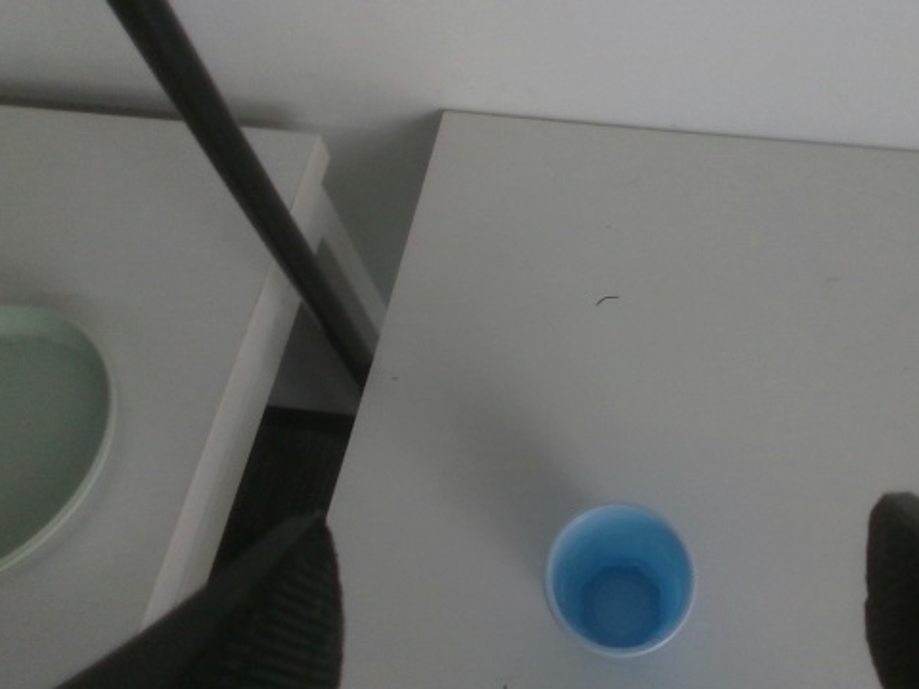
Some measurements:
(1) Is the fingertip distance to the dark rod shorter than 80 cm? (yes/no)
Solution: yes
